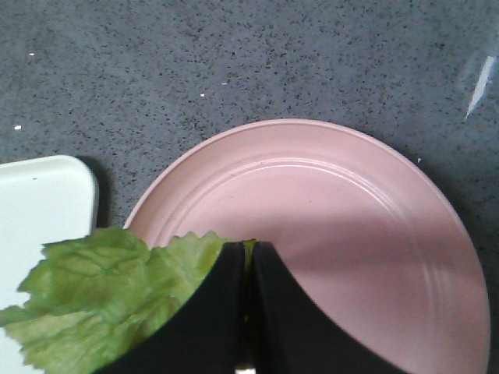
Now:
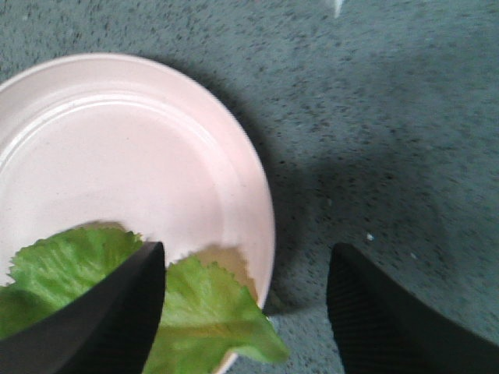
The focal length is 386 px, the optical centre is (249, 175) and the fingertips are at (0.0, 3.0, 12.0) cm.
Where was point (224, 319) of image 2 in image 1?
out of view
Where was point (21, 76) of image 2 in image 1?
[226, 134]
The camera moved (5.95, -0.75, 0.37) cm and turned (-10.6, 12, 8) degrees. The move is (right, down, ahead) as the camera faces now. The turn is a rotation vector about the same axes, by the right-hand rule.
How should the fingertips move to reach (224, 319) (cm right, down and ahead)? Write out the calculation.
Same point in image 1: out of view, so can't triangulate
Depth by eye ≈ 19.7 cm
Right of the camera = (x - centre x) * depth / focal length = (224 - 249) * 19.7 / 386 = -1.3 cm
Down from the camera = (y - centre y) * depth / focal length = (319 - 175) * 19.7 / 386 = 7.3 cm
Offset = (right, down, depth) - fingertips = (-1.3, 7.3, 19.7) - (0.0, 3.0, 12.0) = (-1.3, 4.3, 7.7) cm
Between the fingers? no
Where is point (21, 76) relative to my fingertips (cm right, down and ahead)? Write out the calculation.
Same point in image 1: (226, 134)
Lens distortion: small
With the camera's turn undone = (226, 134) rotated by (10.6, -12, -8) degrees = (129, 66)
Shift in x = 129 - 21 = 108 px
Pixels from centre = 129 - 249 = -120 px
Depth = (focal length * move right - pixels from centre * move ahead) / shift = (386 * 5.95 - (-120) * 0.37) / 108 = (2296.7 - (-44.4)) / 108 = 2341.1 / 108 = 21.7 cm
Right of the camera = (x - centre x) * depth / focal length = (21 - 249) * 21.7 / 386 = -12.8 cm
Down from the camera = (y - centre y) * depth / focal length = (76 - 175) * 21.7 / 386 = -5.6 cm
Offset = (right, down, depth) - fingertips = (-12.8, -5.6, 21.7) - (0.0, 3.0, 12.0) = (-12.8, -8.6, 9.7) cm
Between the fingers? no
